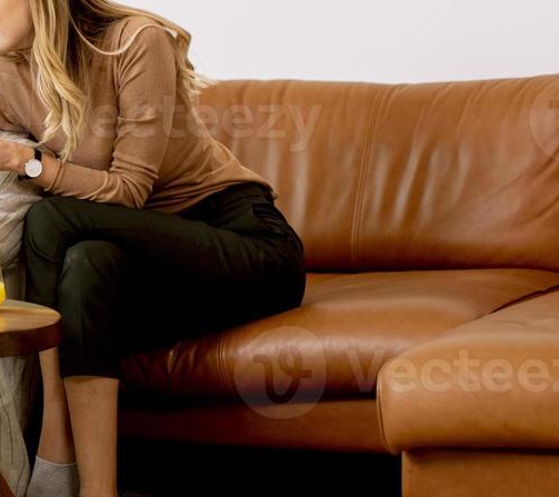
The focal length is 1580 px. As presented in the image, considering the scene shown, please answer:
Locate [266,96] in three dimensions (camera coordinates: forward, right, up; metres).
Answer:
(3.48, -0.03, 0.34)

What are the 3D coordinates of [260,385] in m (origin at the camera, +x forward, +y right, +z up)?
(2.75, -0.03, -0.24)

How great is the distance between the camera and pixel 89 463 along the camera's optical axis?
2.59 meters

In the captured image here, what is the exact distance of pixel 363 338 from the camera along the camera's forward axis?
8.83ft

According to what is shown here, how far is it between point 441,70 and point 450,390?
1.52 meters

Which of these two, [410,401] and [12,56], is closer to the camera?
[410,401]

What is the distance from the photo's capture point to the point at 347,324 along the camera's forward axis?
2720 mm

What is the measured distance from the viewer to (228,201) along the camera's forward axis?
9.67ft

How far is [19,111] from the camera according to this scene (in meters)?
2.85

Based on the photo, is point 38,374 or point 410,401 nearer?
point 410,401

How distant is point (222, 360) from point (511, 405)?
2.15ft

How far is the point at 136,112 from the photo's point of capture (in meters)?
2.76

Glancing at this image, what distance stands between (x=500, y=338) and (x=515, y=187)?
960 mm

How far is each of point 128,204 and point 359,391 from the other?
1.68 feet

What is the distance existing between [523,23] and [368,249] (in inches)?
27.2

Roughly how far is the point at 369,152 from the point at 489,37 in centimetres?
49

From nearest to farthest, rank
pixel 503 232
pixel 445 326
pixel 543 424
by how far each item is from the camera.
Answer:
pixel 543 424 → pixel 445 326 → pixel 503 232

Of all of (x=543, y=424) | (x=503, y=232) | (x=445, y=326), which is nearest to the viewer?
(x=543, y=424)

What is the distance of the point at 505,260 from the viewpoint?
10.6 feet

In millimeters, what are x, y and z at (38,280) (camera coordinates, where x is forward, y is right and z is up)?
(2633, -404, -55)

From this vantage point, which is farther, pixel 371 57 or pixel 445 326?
pixel 371 57

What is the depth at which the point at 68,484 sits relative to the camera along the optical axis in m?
2.65

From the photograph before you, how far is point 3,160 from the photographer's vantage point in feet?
8.46
